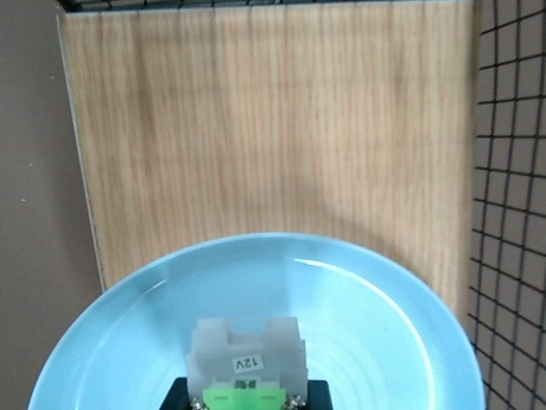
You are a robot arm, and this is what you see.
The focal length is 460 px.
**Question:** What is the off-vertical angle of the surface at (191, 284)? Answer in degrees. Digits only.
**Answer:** 77

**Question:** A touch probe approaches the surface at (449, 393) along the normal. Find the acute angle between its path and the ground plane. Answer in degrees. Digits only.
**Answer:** 46

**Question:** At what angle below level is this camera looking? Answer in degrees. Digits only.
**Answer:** 76

